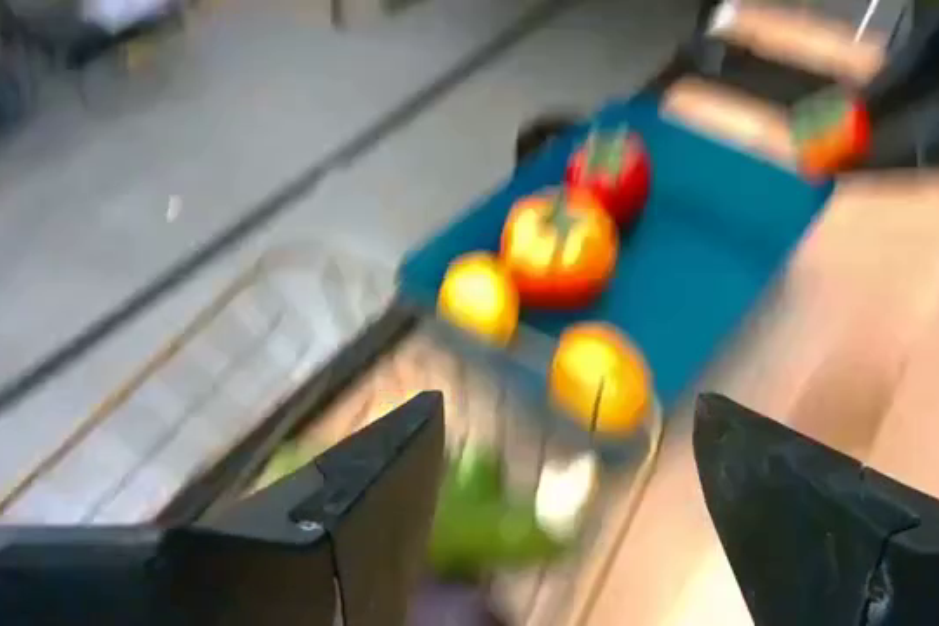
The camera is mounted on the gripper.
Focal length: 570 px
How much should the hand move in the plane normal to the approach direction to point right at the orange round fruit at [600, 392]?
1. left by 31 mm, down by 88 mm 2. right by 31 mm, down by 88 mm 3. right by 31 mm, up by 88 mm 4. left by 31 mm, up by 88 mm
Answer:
2. right by 31 mm, down by 88 mm
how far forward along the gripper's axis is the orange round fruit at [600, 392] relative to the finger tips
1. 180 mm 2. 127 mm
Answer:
1. 180 mm
